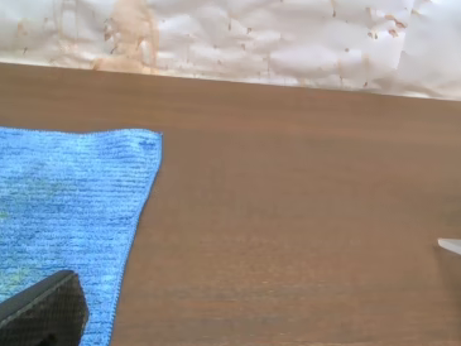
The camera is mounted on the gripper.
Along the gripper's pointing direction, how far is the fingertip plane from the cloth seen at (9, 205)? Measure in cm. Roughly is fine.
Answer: Something like 19 cm.
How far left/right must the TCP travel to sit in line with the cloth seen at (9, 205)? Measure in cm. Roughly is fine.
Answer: Probably 23 cm to the left.
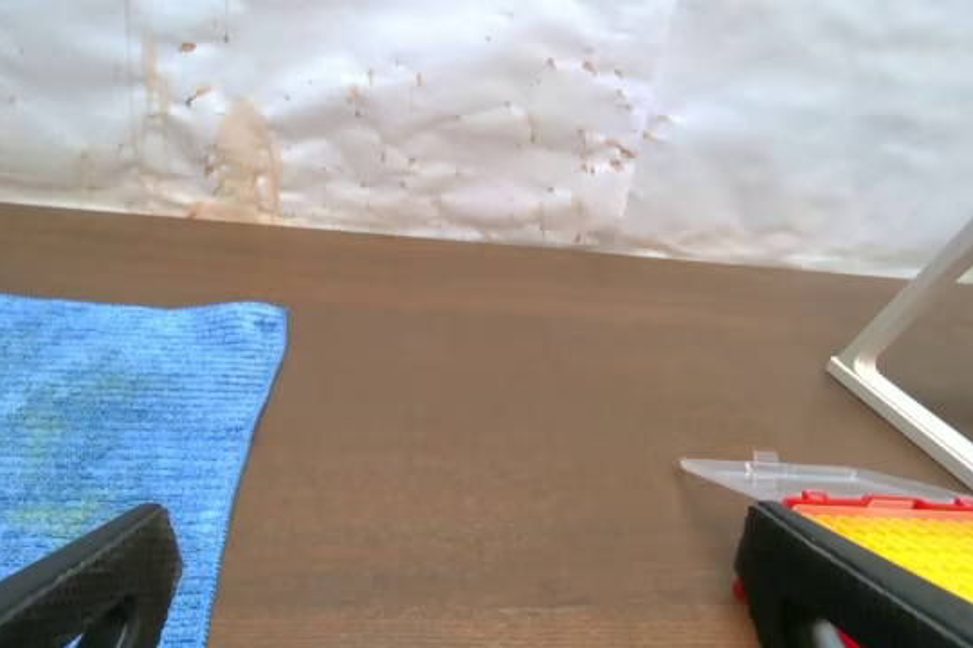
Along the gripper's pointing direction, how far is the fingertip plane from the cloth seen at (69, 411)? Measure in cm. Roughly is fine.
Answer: Something like 19 cm.
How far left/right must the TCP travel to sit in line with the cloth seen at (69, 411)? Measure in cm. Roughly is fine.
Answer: Probably 23 cm to the left.
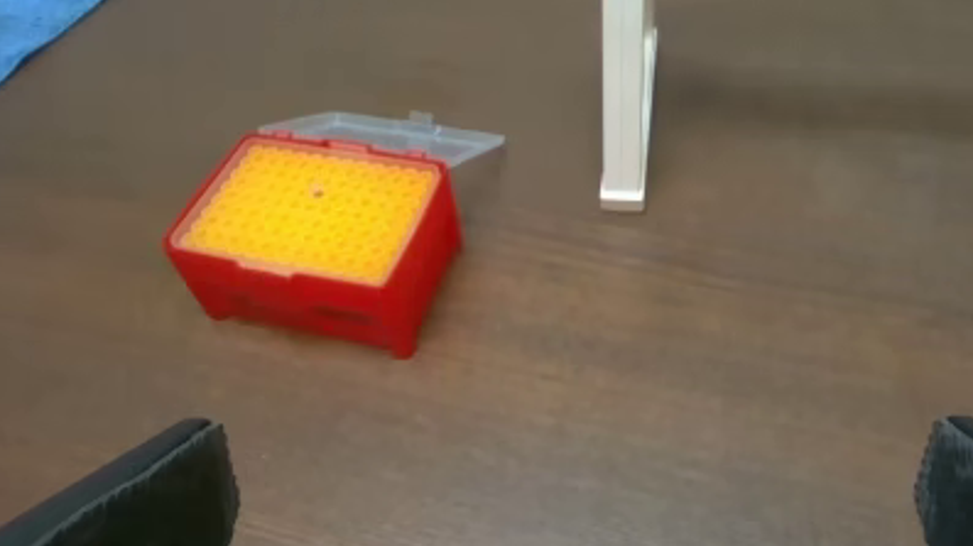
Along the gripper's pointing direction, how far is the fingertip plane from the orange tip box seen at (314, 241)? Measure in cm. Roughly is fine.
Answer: Something like 25 cm.
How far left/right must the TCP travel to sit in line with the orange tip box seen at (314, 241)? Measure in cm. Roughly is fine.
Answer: Probably 13 cm to the left.
